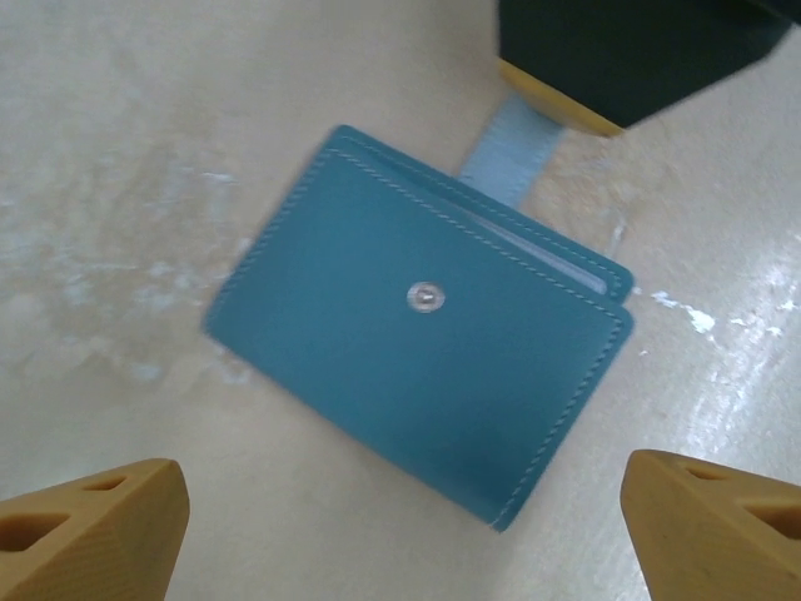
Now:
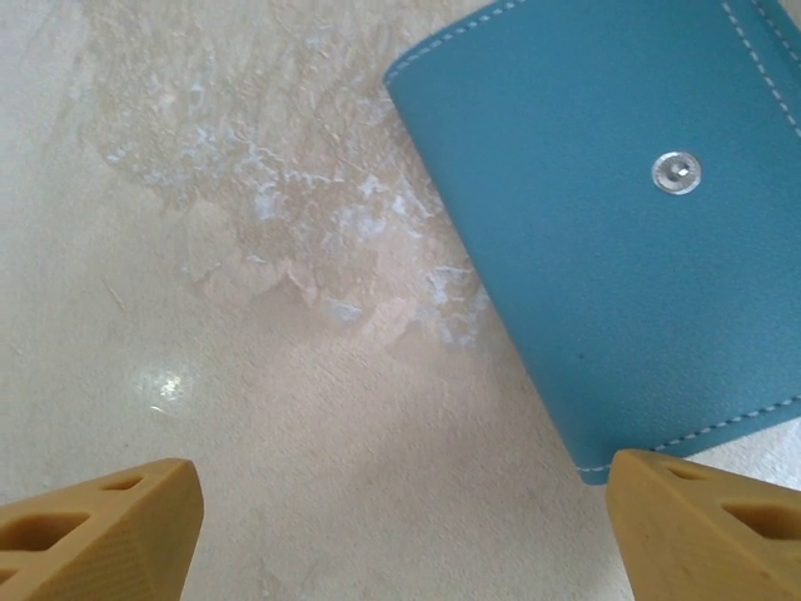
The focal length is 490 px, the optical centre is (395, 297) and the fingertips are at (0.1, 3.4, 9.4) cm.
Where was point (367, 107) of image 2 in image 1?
[151, 207]
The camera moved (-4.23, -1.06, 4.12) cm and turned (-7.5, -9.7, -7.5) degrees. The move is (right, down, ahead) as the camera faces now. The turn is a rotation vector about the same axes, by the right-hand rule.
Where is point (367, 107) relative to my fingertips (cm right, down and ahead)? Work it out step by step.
Same point in image 1: (151, 207)
Lens distortion: small
Corrected for the turn = (151, 207) rotated by (7.5, 9.7, 7.5) degrees = (258, 122)
Parallax in x = 258 − 367 = -109 px
Pixels from centre = 258 − 395 = -137 px
Depth = (focal length × move right − pixels from centre × move ahead) / parallax = (490 × (-4.23) − (-137) × 4.12) / (-109) = (-2072.7 − (-564.44)) / (-109) = -1508.26 / (-109) = 13.8 cm
Right of the camera = (x − centre x) × depth / focal length = (367 − 395) × 13.8 / 490 = -0.8 cm
Down from the camera = (y − centre y) × depth / focal length = (107 − 297) × 13.8 / 490 = -5.4 cm
Offset = (right, down, depth) − fingertips = (-0.8, -5.4, 13.8) − (0.1, 3.4, 9.4) = (-0.9, -8.8, 4.4) cm
Between the fingers? no
